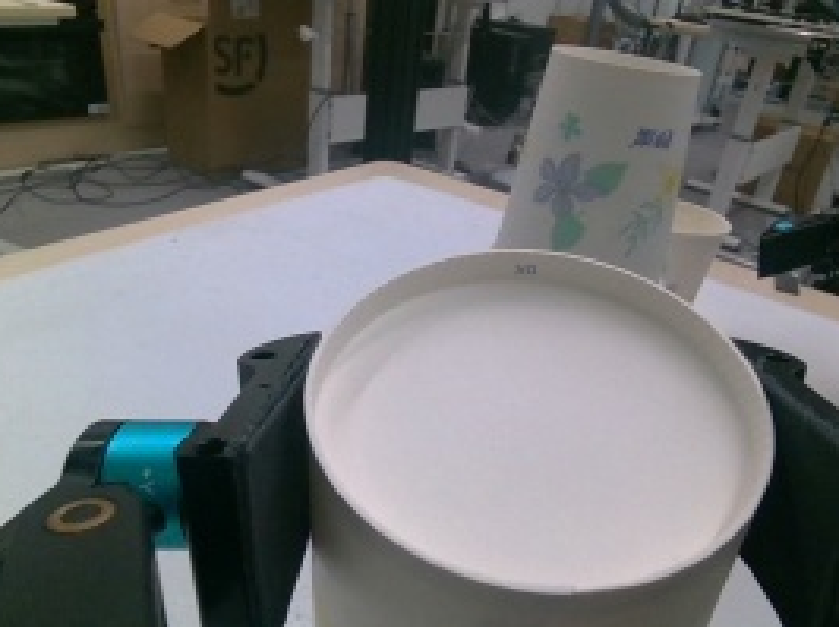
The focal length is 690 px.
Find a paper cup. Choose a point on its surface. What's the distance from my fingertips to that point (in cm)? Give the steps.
Where the fingertips would meet: pixel (509, 422), depth ≈ 11.4 cm
Paper cup: pixel (597, 181), depth ≈ 23.4 cm
Forward = object depth - fingertip depth = 23.4 - 11.4 = 12.0 cm
Right of the fingertips ≈ 4.0 cm
Down from the fingertips ≈ -7.5 cm
Total distance = √(forward² + right² + down²) = √(12.0² + 4.0² + (-7.5)²) = 14.7 cm
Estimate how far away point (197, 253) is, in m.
0.46
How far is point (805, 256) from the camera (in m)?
0.35
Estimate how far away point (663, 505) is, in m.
0.08
